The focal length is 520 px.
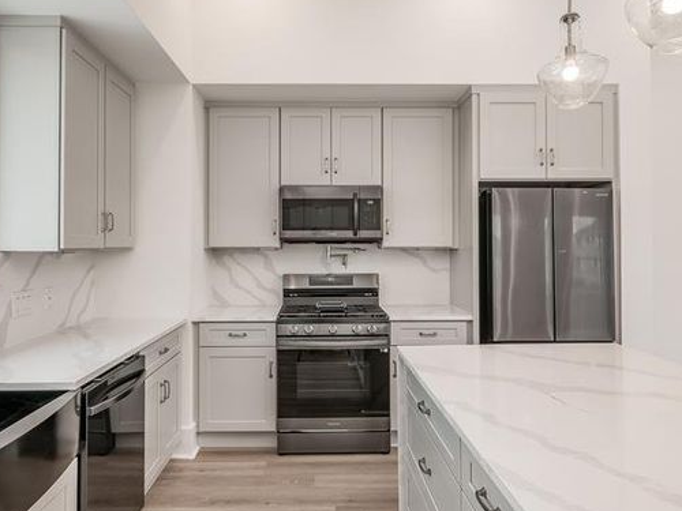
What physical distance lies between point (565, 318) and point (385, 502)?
1.55 metres

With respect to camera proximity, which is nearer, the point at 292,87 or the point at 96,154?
the point at 96,154

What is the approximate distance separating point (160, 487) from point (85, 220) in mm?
1527

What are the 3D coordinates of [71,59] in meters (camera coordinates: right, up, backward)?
(-1.28, 0.93, -2.37)

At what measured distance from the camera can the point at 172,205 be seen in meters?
3.27

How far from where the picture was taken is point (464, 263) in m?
3.58

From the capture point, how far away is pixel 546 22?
10.8ft

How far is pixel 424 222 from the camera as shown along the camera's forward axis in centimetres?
376

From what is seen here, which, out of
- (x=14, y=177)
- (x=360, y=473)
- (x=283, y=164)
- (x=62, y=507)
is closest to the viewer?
(x=62, y=507)

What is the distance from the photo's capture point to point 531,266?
3.25 meters

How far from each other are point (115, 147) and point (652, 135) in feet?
13.2

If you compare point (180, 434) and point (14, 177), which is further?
point (180, 434)

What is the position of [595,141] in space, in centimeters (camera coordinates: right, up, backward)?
(161, 73, -335)

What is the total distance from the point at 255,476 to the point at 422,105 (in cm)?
270

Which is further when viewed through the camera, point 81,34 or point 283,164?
point 283,164

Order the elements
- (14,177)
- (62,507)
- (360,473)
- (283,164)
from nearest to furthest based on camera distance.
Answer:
1. (62,507)
2. (14,177)
3. (360,473)
4. (283,164)

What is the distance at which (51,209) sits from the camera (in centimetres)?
234

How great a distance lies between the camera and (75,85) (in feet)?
7.97

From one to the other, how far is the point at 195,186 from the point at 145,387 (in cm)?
137

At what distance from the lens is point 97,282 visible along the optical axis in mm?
3267

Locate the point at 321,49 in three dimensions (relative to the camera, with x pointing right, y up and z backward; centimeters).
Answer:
(-13, 131, -324)

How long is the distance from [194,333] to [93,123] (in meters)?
1.43

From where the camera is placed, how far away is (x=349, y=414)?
3336 mm
